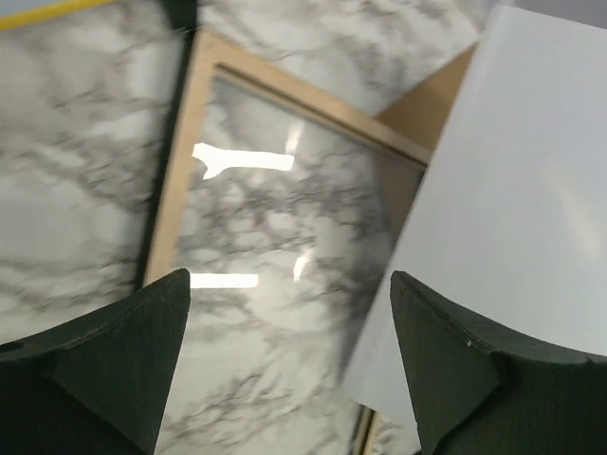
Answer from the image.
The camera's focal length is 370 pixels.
What depth would a depth sensor at the camera report for the spot at pixel 248,154? I need it in mm.
About 291 millimetres
Which is the far one, the spot at pixel 247,272 or the spot at pixel 311,334?
The spot at pixel 311,334
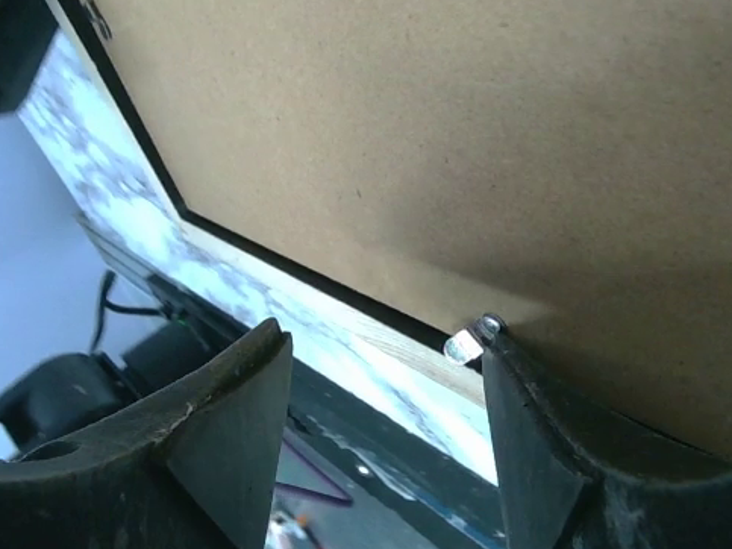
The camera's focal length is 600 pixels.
What depth would a depth sensor at the camera report for the spot at pixel 400,235? I need it in mm.
About 159 millimetres
Which is the far one, the spot at pixel 53,35 or the spot at pixel 466,108?
The spot at pixel 53,35
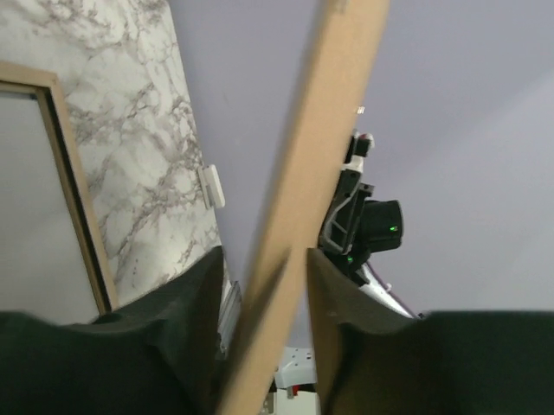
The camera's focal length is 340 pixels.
What depth would a depth sensor at the camera report for the spot at pixel 437,54? I need it in mm.
About 725 millimetres
Which is the far one, the spot at pixel 332,375 or the spot at pixel 236,131?
The spot at pixel 236,131
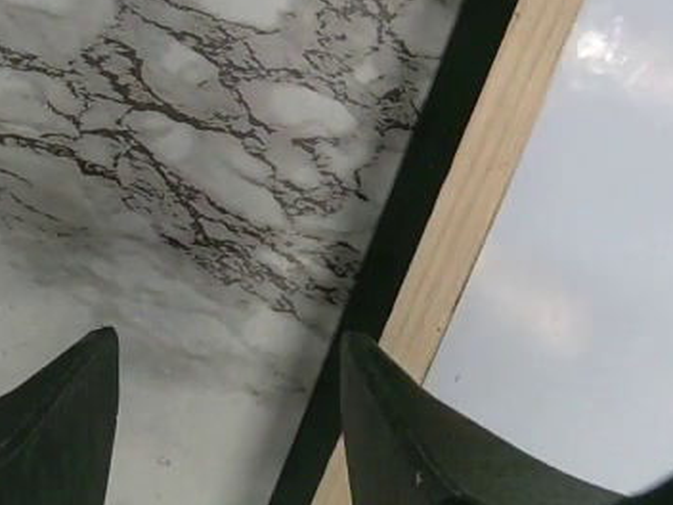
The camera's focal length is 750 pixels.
What depth would a depth sensor at the camera report for the spot at pixel 444,396? I need it in mm.
About 208 millimetres
